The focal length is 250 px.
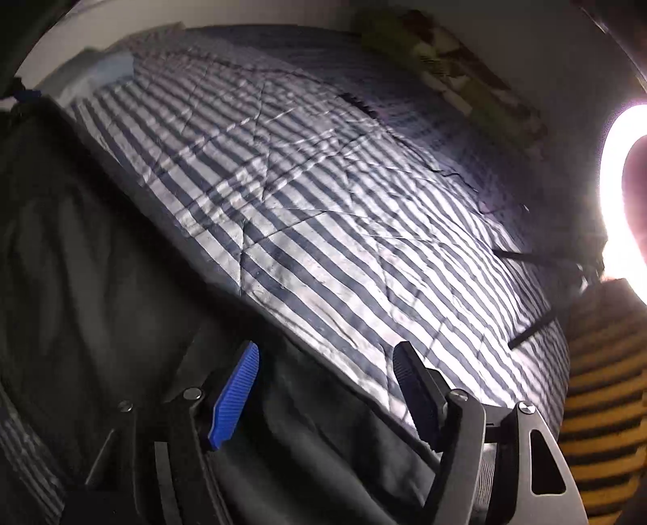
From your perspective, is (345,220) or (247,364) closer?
(247,364)

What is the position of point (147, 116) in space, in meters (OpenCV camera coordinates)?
(-0.212, -0.197, 0.194)

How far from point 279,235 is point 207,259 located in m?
0.059

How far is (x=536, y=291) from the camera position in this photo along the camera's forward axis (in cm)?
32.4

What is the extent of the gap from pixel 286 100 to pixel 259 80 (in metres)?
0.081

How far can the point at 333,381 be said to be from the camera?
0.446 ft

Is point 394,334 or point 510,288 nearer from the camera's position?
point 394,334

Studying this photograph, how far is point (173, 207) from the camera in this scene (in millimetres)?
168

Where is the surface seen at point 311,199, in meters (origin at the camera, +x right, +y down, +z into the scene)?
(-0.010, -0.071, 0.216)

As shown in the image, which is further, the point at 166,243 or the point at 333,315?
the point at 333,315

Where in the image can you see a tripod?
[538,258]

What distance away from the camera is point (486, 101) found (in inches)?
23.92

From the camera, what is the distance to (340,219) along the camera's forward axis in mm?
218

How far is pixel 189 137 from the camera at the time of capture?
0.200 metres

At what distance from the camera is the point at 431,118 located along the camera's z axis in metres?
0.479

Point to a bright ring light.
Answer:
(623,181)

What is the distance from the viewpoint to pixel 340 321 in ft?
0.589

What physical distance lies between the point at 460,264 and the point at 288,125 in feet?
0.852

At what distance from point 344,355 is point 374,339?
0.092ft
